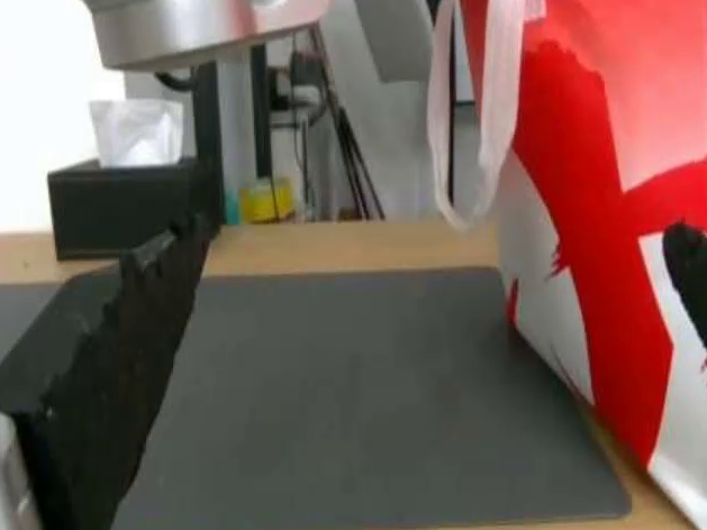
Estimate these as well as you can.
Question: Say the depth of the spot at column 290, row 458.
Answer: It's roughly 373 mm from the lens.

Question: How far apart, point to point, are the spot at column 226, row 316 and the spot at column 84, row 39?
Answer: About 522 mm.

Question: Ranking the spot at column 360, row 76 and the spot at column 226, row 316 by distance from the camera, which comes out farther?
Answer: The spot at column 360, row 76 is farther.

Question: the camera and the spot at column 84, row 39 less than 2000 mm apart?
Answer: Yes.

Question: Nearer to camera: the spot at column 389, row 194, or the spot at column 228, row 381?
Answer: The spot at column 228, row 381.

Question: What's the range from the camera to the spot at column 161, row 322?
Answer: Roughly 106 mm from the viewpoint.

